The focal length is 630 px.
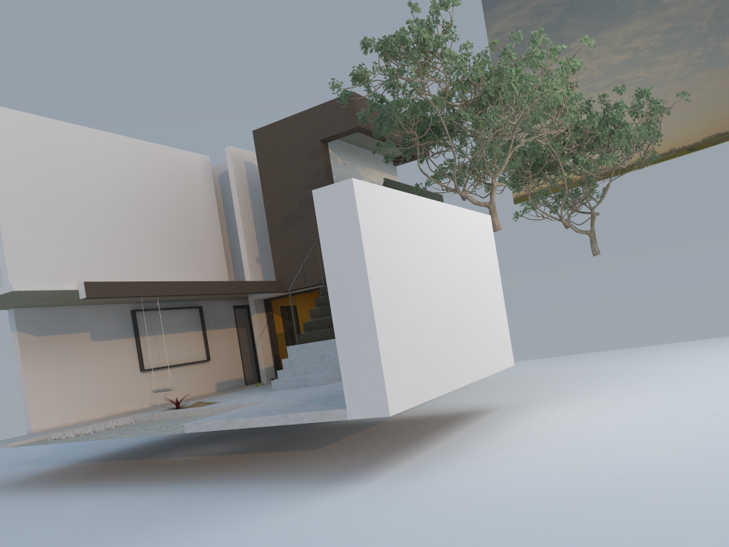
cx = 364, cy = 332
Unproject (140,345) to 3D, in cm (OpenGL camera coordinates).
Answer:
(-461, -26, -1295)

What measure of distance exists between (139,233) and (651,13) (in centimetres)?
1742

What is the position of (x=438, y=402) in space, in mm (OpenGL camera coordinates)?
(1395, -1309, -11784)

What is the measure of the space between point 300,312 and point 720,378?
10.2 meters

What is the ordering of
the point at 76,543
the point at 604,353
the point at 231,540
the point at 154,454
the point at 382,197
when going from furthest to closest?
1. the point at 604,353
2. the point at 154,454
3. the point at 382,197
4. the point at 76,543
5. the point at 231,540

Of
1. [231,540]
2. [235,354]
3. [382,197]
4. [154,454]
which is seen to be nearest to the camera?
[231,540]

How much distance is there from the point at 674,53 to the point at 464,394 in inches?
571

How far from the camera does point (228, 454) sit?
959 cm

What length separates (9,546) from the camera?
19.7 ft

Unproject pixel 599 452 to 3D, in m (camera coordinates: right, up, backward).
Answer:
(2.25, -1.15, -6.02)

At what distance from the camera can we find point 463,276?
27.6 feet

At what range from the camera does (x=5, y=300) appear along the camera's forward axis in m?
9.78

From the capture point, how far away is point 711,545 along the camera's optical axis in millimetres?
3506

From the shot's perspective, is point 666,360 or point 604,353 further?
point 604,353

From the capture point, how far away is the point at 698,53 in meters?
19.2

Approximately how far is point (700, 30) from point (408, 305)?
17.9m

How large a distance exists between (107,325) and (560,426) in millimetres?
9001

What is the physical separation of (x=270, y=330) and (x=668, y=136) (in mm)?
14305

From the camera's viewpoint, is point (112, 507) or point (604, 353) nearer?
point (112, 507)

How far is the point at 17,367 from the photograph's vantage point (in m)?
10.9

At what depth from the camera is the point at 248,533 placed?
5186 mm

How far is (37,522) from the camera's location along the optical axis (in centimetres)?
689

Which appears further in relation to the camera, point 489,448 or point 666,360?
point 666,360
